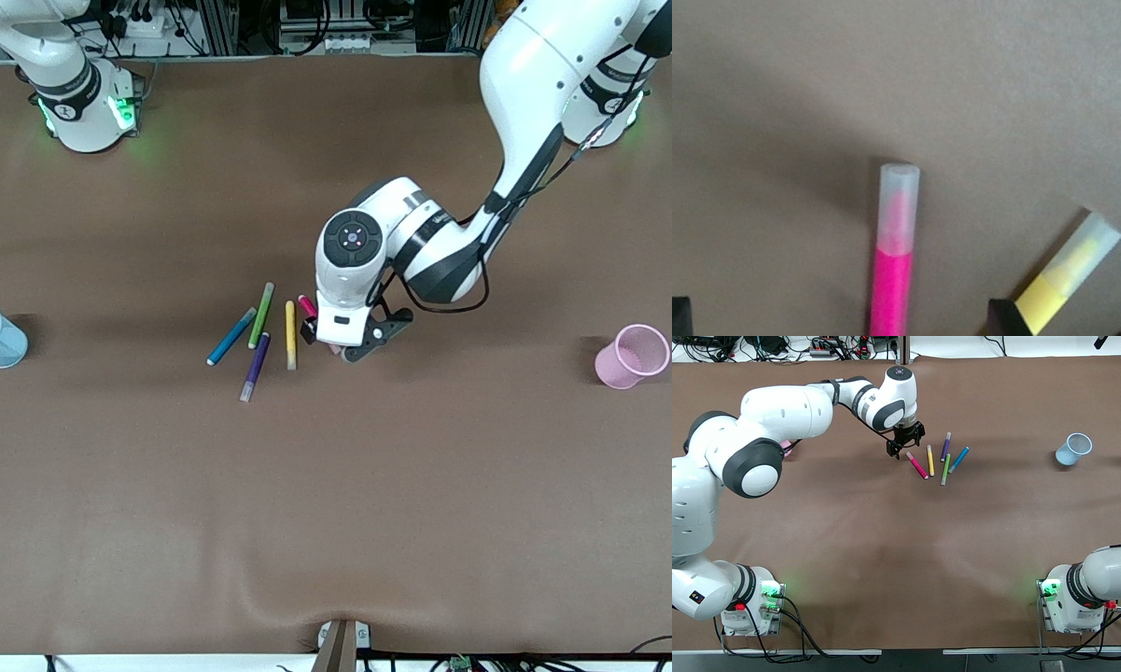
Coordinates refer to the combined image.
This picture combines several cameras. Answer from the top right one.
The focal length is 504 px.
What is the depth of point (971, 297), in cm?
22.1
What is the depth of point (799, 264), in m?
0.217
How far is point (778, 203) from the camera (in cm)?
21.0
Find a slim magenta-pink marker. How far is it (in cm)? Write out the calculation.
Position in the image: (890, 323)
Endpoints: (871, 300), (907, 302)
Size in the image = √((907 − 871)² + (302 − 300)²) = 36 px
Actual size ≈ 1.6 cm
Distance = focal length × actual size / size in the image = 504 × 1.6 / 36 = 22.4 cm
